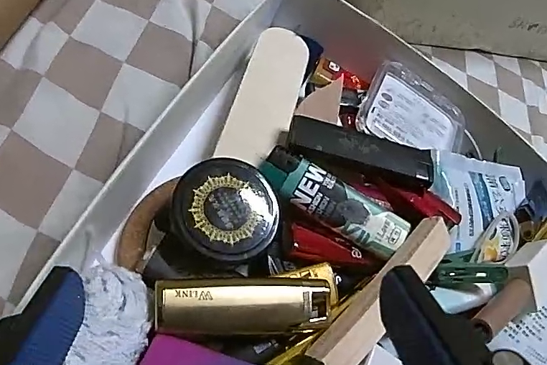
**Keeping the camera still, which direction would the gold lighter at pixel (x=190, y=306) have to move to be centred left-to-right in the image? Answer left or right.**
Right.

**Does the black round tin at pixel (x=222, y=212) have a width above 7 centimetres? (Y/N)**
N.

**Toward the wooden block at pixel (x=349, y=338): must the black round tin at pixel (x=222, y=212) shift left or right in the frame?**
Right.

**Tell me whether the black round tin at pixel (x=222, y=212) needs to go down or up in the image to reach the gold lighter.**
Down.

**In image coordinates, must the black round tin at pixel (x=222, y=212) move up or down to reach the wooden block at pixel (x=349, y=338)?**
Down.

